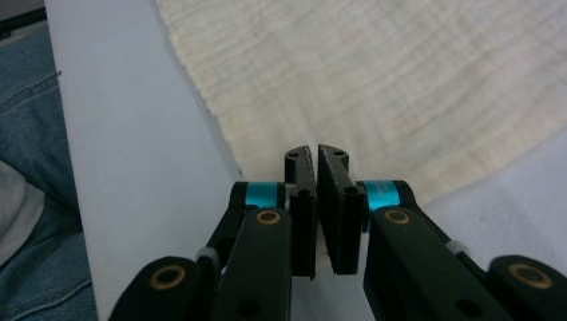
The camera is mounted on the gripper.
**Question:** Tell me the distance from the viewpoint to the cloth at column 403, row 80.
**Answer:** 12.6 cm

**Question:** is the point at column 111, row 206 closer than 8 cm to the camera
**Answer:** no

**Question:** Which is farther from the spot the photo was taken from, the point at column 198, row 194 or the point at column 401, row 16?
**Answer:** the point at column 401, row 16

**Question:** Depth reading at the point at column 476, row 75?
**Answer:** 12.3 cm

